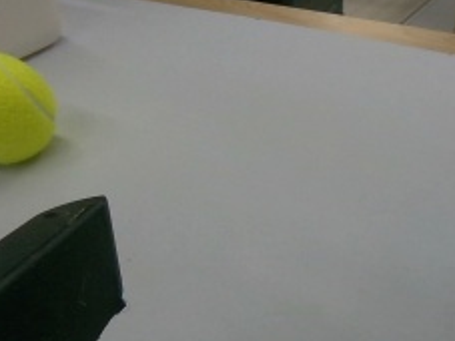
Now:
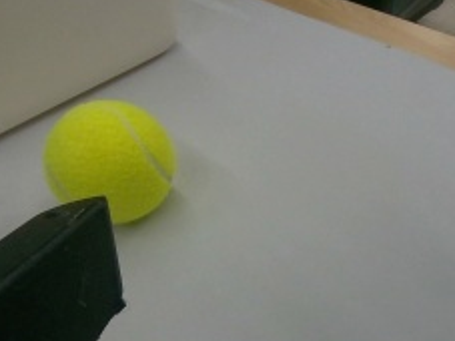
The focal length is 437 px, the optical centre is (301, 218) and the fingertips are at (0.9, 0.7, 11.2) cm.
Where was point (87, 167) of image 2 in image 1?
out of view
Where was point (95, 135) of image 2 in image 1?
out of view
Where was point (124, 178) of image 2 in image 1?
[2, 109]
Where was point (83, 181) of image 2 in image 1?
out of view
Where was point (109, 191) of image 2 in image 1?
out of view
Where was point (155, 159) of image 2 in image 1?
[32, 94]
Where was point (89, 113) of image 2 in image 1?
out of view
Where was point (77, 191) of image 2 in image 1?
out of view
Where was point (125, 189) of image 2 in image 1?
[5, 119]
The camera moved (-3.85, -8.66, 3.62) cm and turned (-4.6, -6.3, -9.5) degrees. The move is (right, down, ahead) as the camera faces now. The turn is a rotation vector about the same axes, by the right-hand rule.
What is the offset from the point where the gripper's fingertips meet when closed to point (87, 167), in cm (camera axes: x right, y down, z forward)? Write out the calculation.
Match in image 1: out of view, so can't triangulate
Depth by eye ≈ 21.3 cm
Right of the camera = (x - centre x) · depth / focal length = (87 - 301) · 21.3 / 437 = -10.4 cm
Down from the camera = (y - centre y) · depth / focal length = (167 - 218) · 21.3 / 437 = -2.5 cm
From the fingertips = (right, down, depth) - fingertips = (-10.4, -2.5, 21.3) - (0.9, 0.7, 11.2) = (-11.3, -3.2, 10.1) cm
Would the fingertips close on that exact spot? no
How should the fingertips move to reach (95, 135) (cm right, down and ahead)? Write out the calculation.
Match in image 1: out of view, so can't triangulate
Depth by eye ≈ 21.4 cm
Right of the camera = (x - centre x) · depth / focal length = (95 - 301) · 21.4 / 437 = -10.1 cm
Down from the camera = (y - centre y) · depth / focal length = (135 - 218) · 21.4 / 437 = -4.1 cm
From the fingertips = (right, down, depth) - fingertips = (-10.1, -4.1, 21.4) - (0.9, 0.7, 11.2) = (-11.0, -4.8, 10.2) cm
Would the fingertips close on that exact spot? no
